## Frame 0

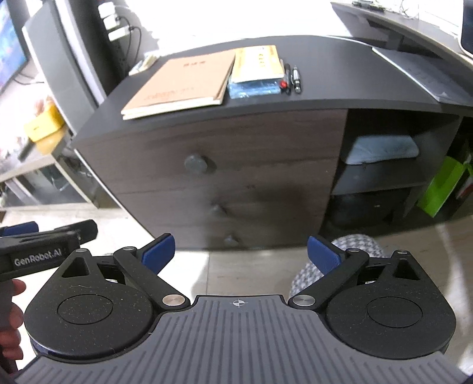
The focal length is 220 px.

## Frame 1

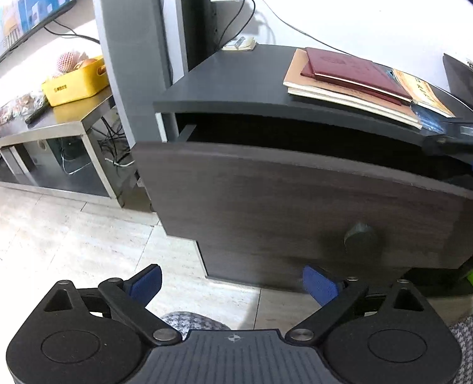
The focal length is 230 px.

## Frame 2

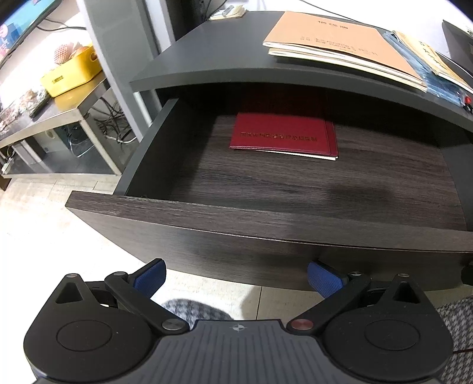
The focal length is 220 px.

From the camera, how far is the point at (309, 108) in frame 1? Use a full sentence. The depth of the point at (309, 108) in frame 1 is 10 inches.
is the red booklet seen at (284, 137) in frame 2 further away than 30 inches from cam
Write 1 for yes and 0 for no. 0
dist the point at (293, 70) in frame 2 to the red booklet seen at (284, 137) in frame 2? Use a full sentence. In the real scene, the point at (293, 70) in frame 2 and the red booklet seen at (284, 137) in frame 2 are separated by 5 inches, point to point.
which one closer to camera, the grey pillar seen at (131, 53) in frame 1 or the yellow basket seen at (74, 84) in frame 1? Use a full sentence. Measured from the camera, the closer of the grey pillar seen at (131, 53) in frame 1 and the yellow basket seen at (74, 84) in frame 1 is the grey pillar.
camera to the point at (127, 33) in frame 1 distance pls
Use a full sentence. The picture puts the point at (127, 33) in frame 1 at a depth of 18 inches.
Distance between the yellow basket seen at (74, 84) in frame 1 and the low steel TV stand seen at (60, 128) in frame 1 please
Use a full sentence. As the crow flies, the yellow basket seen at (74, 84) in frame 1 to the low steel TV stand seen at (60, 128) in frame 1 is 7 inches.
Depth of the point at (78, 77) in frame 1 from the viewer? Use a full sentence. The range from the camera to the point at (78, 77) in frame 1 is 23 inches.
